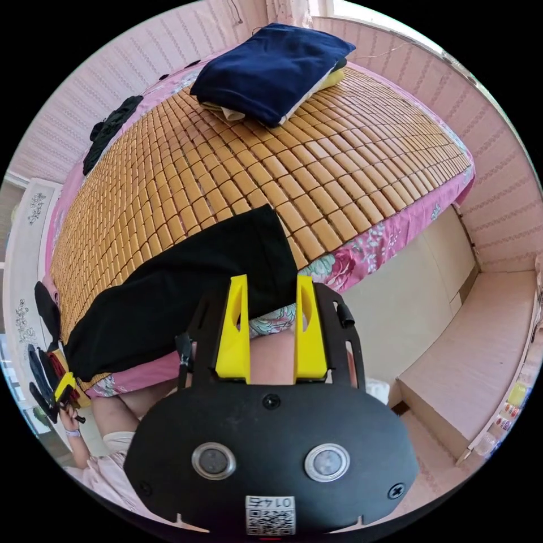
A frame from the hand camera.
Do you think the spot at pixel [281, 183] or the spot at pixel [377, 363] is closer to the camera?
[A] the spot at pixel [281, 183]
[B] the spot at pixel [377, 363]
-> A
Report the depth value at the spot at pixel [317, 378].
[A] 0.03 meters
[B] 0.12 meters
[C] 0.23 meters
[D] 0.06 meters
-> D
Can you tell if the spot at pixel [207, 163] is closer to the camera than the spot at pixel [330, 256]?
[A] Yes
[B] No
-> B
